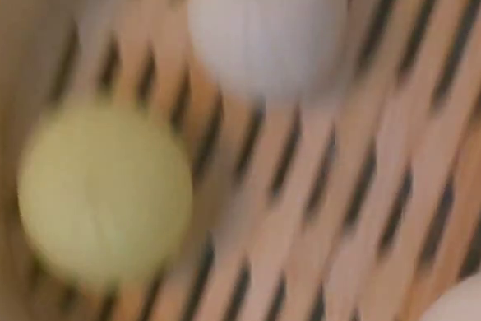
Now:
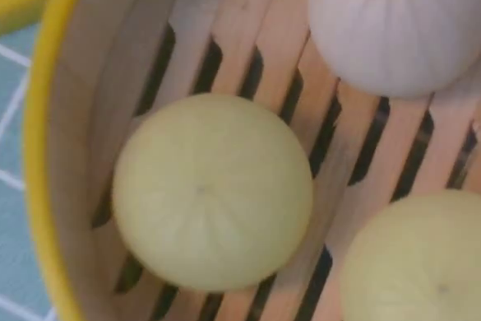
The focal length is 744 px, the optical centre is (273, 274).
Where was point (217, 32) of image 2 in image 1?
[116, 32]
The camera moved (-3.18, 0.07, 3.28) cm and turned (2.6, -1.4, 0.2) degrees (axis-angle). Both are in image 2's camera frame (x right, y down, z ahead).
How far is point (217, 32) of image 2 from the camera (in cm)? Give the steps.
Same point in image 1: (116, 32)
Lens distortion: small
Corrected for the turn = (116, 32) rotated by (-2.6, 1.4, -0.2) degrees = (136, 70)
Parallax in x = 136 − 217 = -81 px
Pixels from centre = 136 − 273 = -137 px
Depth = (focal length × move right − pixels from centre × move ahead) / parallax = (744 × (-3.18) − (-137) × 3.28) / (-81) = (-2365.92 − (-449.36)) / (-81) = -1916.56 / (-81) = 23.7 cm
